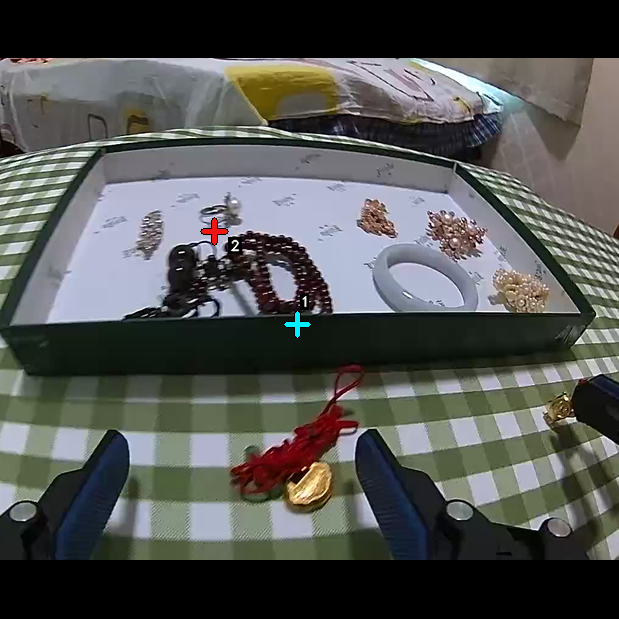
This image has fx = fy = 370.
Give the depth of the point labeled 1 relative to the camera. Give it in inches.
Approx. 5.6 inches
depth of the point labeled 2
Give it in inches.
Approx. 9.2 inches
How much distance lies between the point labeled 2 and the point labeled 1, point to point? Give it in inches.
Approx. 4.8 inches
